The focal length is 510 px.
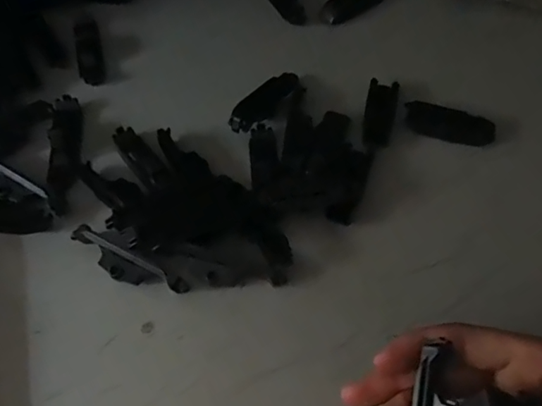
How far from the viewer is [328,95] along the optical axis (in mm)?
395

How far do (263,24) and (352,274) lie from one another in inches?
9.58

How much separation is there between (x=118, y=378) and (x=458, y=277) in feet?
0.713

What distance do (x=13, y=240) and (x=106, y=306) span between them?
3.21 inches

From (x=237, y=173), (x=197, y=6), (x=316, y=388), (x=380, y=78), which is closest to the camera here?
(x=316, y=388)

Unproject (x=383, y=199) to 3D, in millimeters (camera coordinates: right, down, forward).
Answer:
(76, -3, 344)

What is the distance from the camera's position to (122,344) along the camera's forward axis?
0.306m

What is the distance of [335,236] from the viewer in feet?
1.073

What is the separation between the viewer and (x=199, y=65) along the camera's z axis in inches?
16.71

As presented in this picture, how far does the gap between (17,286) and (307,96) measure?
236 mm

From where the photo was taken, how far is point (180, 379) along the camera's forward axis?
29.3 cm

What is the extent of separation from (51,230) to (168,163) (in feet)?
0.287

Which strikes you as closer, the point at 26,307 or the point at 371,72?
the point at 26,307

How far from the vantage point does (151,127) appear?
387 mm

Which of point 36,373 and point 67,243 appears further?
point 67,243

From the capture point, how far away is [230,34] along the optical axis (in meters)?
0.440

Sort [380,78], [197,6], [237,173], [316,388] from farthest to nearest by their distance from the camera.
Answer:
[197,6]
[380,78]
[237,173]
[316,388]

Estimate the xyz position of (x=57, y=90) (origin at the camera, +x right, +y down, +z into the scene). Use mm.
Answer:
(-162, -86, 402)

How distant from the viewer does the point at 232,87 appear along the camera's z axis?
0.409m

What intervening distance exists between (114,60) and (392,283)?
0.921ft

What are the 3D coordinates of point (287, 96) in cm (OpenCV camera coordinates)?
(1.3, -8.1, 39.1)

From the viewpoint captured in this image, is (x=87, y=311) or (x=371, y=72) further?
(x=371, y=72)

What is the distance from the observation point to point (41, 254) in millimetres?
337
